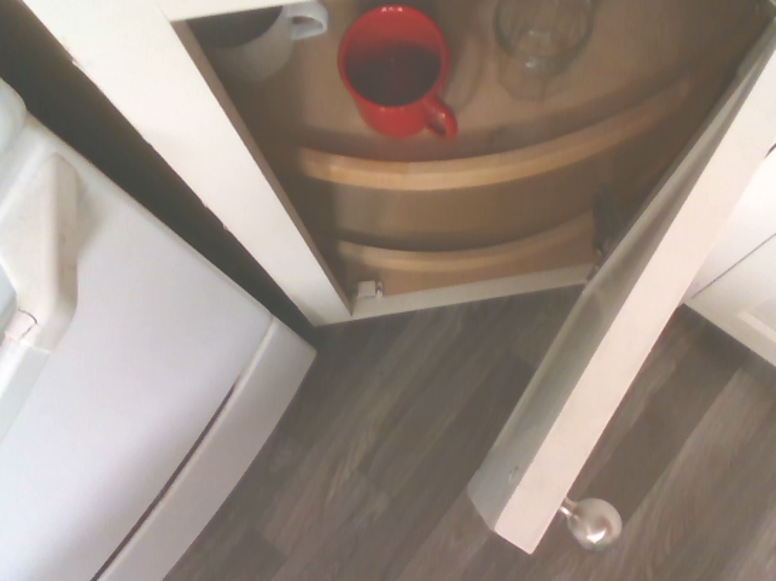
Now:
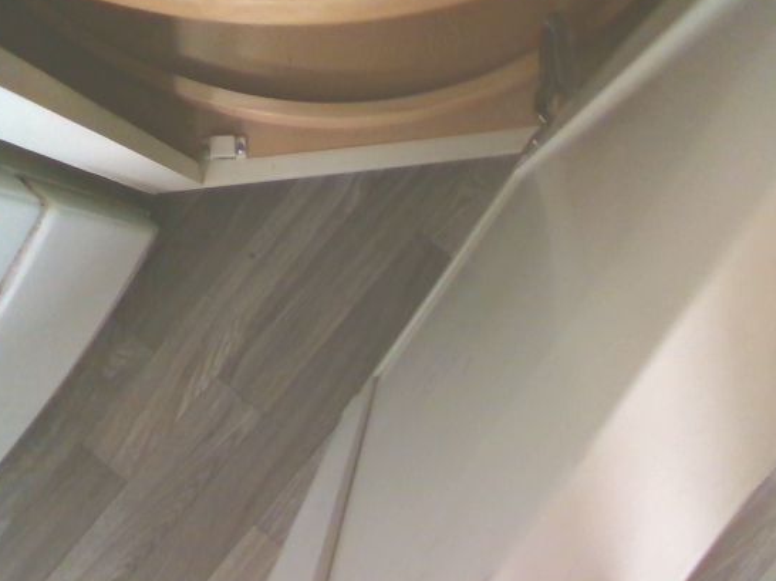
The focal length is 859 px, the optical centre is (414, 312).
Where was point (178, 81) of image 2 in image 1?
[341, 244]
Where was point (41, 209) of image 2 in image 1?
[270, 320]
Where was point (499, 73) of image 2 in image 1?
[564, 225]
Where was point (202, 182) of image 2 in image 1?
[351, 315]
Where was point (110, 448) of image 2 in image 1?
[274, 530]
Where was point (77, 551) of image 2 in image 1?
out of view
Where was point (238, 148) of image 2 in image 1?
[377, 289]
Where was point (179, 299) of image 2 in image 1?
[327, 408]
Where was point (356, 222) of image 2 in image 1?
[459, 343]
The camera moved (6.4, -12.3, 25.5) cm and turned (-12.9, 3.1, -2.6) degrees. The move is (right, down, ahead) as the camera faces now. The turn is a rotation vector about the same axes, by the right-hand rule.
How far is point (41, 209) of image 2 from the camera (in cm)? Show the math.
Same point in image 1: (270, 320)
Lens distortion: small
Corrected for the turn = (270, 320) rotated by (12.9, -3.1, 2.6) degrees = (222, 115)
Disparity in x = 222 - 41 = 181 px
Pixels from centre = 222 - 414 = -192 px
Depth = (focal length · move right - pixels from centre · move ahead) / disparity = (859 · 6.4 - (-192) · 25.5) / 181 = (5497.6 - (-4896)) / 181 = 10393.6 / 181 = 57.4 cm
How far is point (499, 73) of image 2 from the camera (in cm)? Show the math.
Same point in image 1: (564, 225)
Lens distortion: small
Corrected for the turn = (564, 225) rotated by (12.9, -3.1, 2.6) degrees = (531, 29)
Disparity in y = 29 - 73 = -44 px
Pixels from centre = 29 - 312 = -283 px
Depth = (focal length · move down - pixels from centre · move ahead) / disparity = (859 · (-12.3) - (-283) · 25.5) / (-44) = (-10565.7 - (-7216.5)) / (-44) = -3349.2 / (-44) = 76.1 cm
